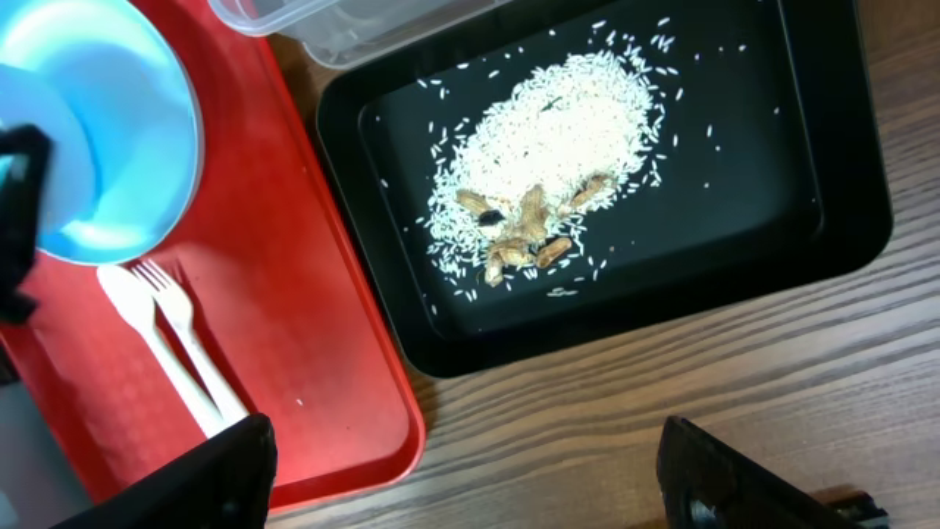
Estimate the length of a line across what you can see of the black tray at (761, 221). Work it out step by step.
Real span ≈ 27.4 cm
Opposite edges: (347, 225), (867, 87)
Span in the image = √((867 − 347)² + (225 − 87)²) = 538 px
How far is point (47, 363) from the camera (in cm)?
37.8
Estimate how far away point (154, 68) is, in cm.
30.5
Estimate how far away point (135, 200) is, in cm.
32.9
